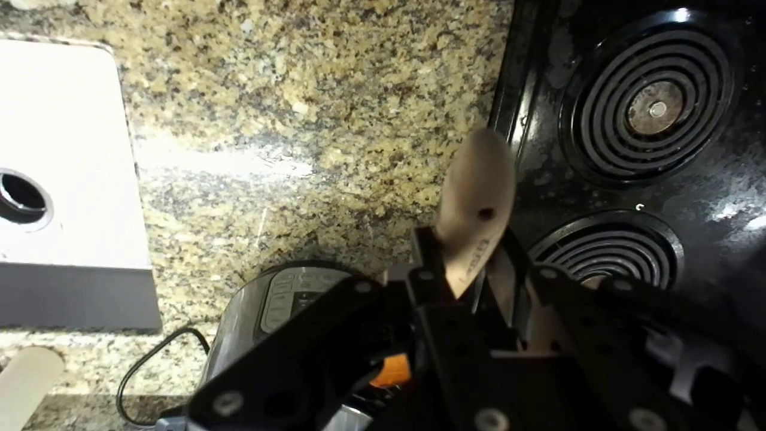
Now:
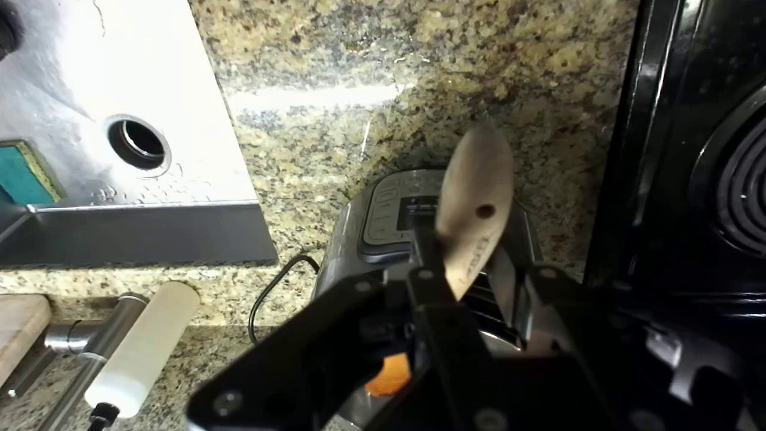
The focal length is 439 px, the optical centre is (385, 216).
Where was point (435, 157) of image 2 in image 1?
[324, 253]
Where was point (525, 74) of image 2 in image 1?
[398, 201]
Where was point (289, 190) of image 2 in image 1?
[187, 267]
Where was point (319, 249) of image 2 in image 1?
[206, 322]
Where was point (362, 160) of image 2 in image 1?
[261, 249]
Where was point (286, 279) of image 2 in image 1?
[167, 348]
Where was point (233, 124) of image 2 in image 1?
[143, 206]
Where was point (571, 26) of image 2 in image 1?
[432, 175]
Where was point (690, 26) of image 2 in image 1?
hidden
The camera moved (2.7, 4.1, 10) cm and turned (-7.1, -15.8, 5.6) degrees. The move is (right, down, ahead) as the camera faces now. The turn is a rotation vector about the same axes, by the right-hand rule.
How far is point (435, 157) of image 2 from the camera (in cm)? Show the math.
Same point in image 1: (324, 253)
Lens distortion: small
Corrected for the turn = (324, 253) rotated by (7.1, 15.8, -5.6) degrees = (447, 198)
Shift in y = 198 − 157 = 41 px
Pixels from centre = 198 − 216 = -18 px
Depth = (focal length × move down − pixels from centre × move ahead) ÷ shift = (439 × 4.1 − (-18) × 10) ÷ 41 = (1799.9 − (-180)) ÷ 41 = 1979.9 ÷ 41 = 48.3 cm
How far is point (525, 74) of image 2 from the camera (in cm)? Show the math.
Same point in image 1: (398, 201)
Lens distortion: small
Corrected for the turn = (398, 201) rotated by (7.1, 15.8, -5.6) degrees = (520, 136)
Shift in y = 136 − 74 = 62 px
Pixels from centre = 136 − 216 = -80 px
Depth = (focal length × move down − pixels from centre × move ahead) ÷ shift = (439 × 4.1 − (-80) × 10) ÷ 62 = (1799.9 − (-800)) ÷ 62 = 2599.9 ÷ 62 = 41.9 cm
